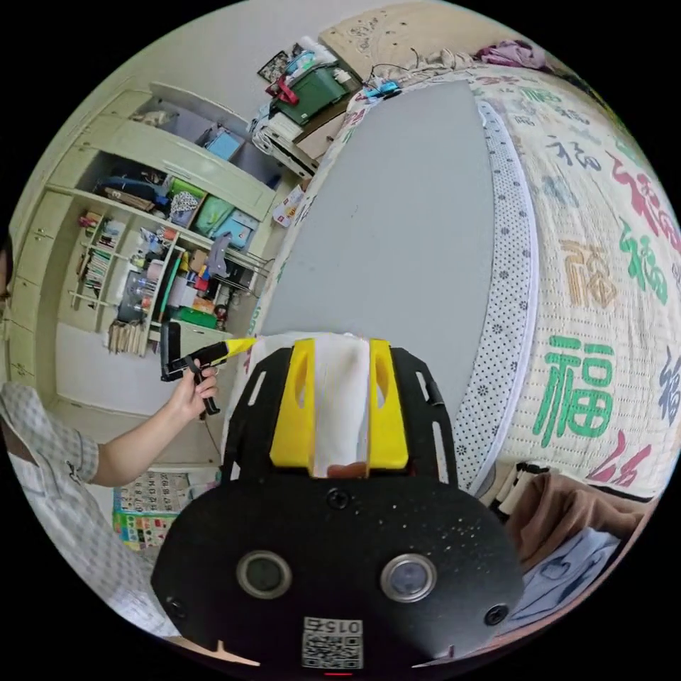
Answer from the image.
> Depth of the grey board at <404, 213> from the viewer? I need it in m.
0.266m.
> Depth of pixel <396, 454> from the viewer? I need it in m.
0.061m.
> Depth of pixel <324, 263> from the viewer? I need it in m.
0.358m.
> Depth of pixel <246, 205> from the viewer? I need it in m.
1.595m.
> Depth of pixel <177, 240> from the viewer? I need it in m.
1.320m.
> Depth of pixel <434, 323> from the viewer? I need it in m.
0.210m.
